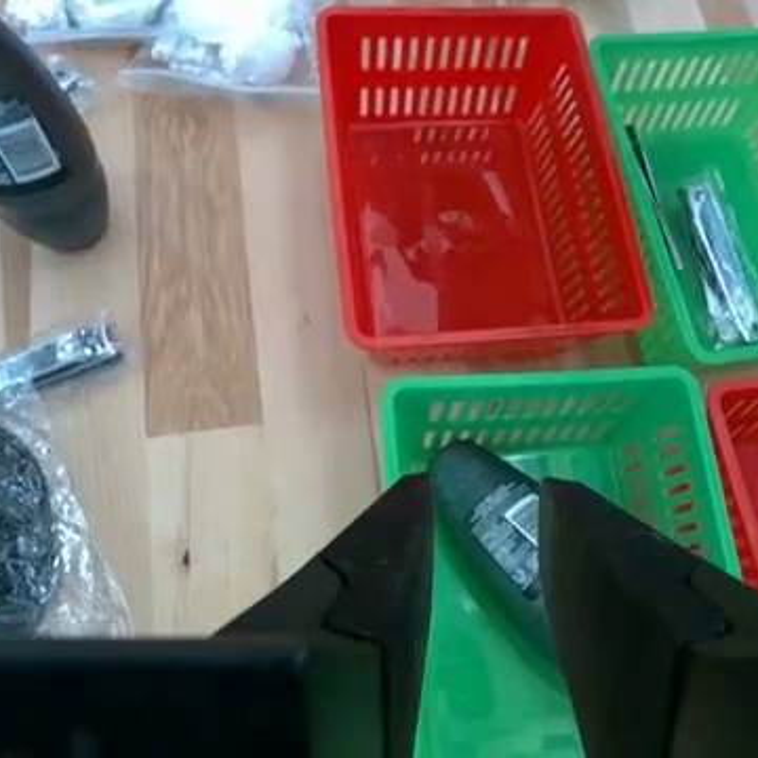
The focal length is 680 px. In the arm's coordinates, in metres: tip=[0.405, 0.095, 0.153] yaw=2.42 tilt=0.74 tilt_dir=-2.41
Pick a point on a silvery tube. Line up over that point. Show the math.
Silvery tube: at (716, 228)
Where the gripper would land: (403, 586)
Offset right in the image: about 0.147 m
Offset up in the image: about 0.166 m
Image right, in the arm's axes = (cos(yaw), sin(yaw)) = (cos(2.42), sin(2.42)) = (-0.751, 0.661)
Image up, in the arm's axes = (-sin(yaw), cos(yaw)) = (-0.661, -0.751)
Move = offset right * image right + offset up * image up = 0.147 * (-0.751, 0.661) + 0.166 * (-0.661, -0.751) = (-0.220, -0.027) m
New position = tip + move = (0.405, 0.095) + (-0.220, -0.027) = (0.185, 0.068) m
Length of the move = sqrt((-0.220)^2 + (-0.027)^2) = 0.222 m
Already lined up (within 0.02 m)? 0.222 >= 0.02, so no
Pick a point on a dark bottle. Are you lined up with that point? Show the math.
Dark bottle: at (483, 516)
Where the gripper would land: (403, 586)
Offset right in the image: about 0.026 m
Offset up in the image: about 0.023 m
Image right, in the arm's axes = (cos(yaw), sin(yaw)) = (cos(2.42), sin(2.42)) = (-0.751, 0.661)
Image up, in the arm's axes = (-sin(yaw), cos(yaw)) = (-0.661, -0.751)
Move = offset right * image right + offset up * image up = 0.026 * (-0.751, 0.661) + 0.023 * (-0.661, -0.751) = (-0.035, 0.000) m
New position = tip + move = (0.405, 0.095) + (-0.035, 0.000) = (0.370, 0.095) m
Length of the move = sqrt((-0.035)^2 + 0.000^2) = 0.035 m
Lined up (within 0.02 m)? 0.035 >= 0.02, so no
